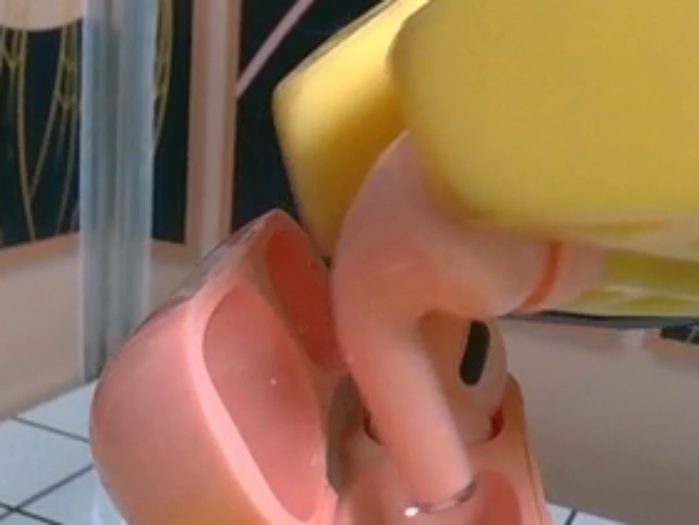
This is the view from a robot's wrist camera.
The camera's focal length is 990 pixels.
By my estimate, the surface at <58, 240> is 80.9 cm from the camera.
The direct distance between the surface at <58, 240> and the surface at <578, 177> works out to 78.4 cm.
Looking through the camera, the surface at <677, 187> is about 6.4 cm away.
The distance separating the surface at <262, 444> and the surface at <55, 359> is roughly 79.2 cm.
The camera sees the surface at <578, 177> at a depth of 6.5 cm.
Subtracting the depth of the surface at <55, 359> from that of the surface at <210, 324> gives -75.3 cm.
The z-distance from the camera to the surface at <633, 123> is 6.4 cm.
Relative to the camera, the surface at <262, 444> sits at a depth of 7.6 cm.
